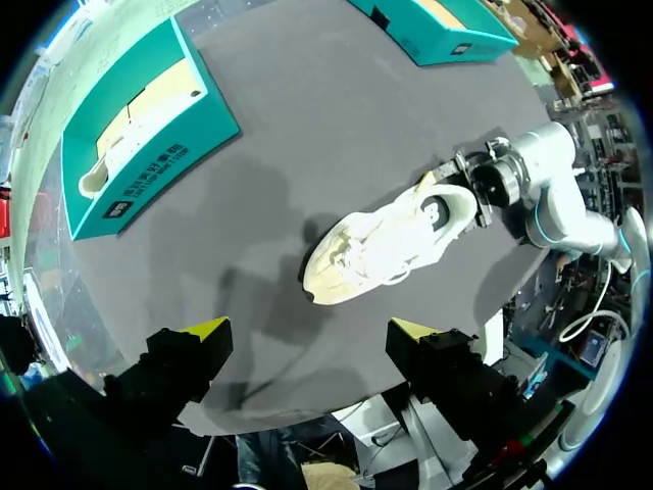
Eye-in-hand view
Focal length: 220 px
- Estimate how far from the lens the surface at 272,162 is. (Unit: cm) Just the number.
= 33
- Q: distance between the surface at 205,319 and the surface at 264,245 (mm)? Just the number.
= 197
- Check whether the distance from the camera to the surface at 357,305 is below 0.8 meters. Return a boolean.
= true
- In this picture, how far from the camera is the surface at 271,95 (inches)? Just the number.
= 12
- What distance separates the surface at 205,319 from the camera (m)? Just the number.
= 0.37
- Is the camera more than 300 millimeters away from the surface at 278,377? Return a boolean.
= true
